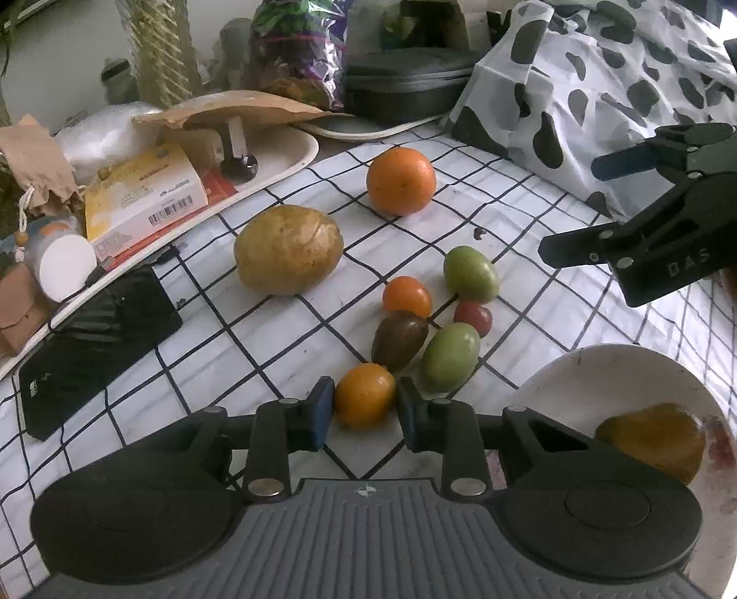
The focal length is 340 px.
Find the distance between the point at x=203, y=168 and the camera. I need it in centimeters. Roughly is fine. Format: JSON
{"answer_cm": 29}
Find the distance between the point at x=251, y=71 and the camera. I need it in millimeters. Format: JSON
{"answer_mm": 311}
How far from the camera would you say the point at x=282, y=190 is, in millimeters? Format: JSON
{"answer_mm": 276}
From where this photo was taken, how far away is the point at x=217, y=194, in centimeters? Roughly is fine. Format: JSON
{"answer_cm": 27}
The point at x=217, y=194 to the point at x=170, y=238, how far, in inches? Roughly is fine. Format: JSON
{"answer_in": 3}
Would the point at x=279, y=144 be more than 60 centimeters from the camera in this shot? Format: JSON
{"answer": false}
